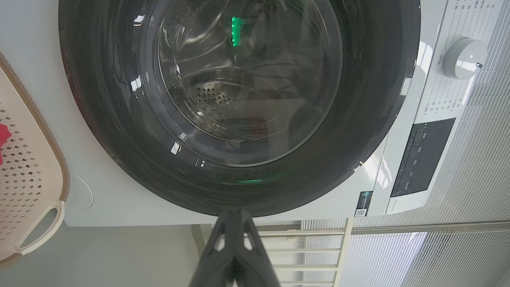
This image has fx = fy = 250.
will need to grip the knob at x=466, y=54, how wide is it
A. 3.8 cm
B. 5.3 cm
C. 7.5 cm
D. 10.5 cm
B. 5.3 cm
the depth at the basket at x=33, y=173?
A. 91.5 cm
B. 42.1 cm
B. 42.1 cm
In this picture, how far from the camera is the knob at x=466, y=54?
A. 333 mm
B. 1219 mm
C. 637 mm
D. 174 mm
A. 333 mm
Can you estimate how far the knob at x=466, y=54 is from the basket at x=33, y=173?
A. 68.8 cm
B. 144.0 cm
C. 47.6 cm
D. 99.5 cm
A. 68.8 cm
